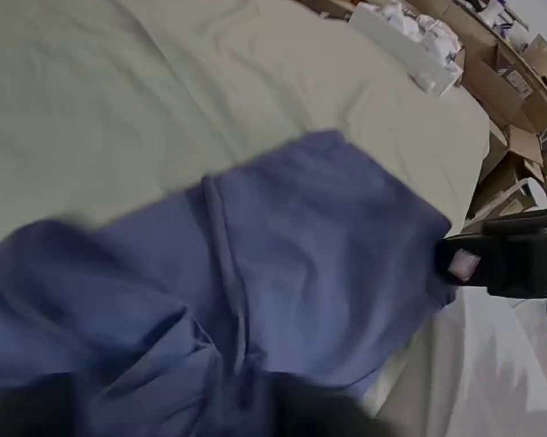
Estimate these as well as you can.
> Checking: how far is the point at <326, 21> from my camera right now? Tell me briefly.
In this image, the depth of the point at <326, 21> is roughly 63.0 cm.
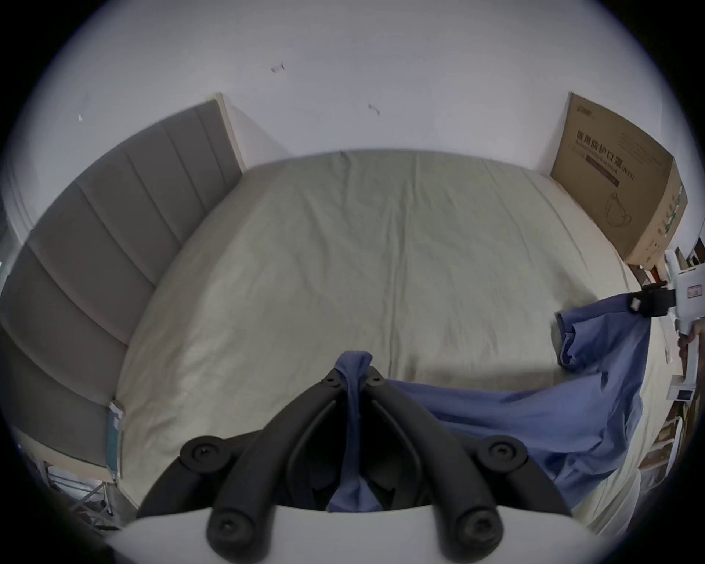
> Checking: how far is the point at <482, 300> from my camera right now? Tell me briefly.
In this image, the depth of the point at <482, 300> is roughly 28.0 cm.
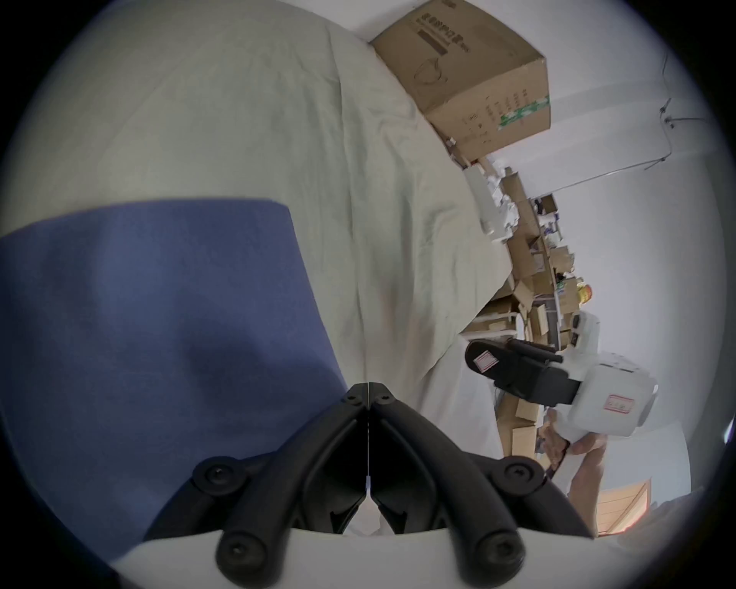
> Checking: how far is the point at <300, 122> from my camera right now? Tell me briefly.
In this image, the depth of the point at <300, 122> is roughly 16.5 cm.
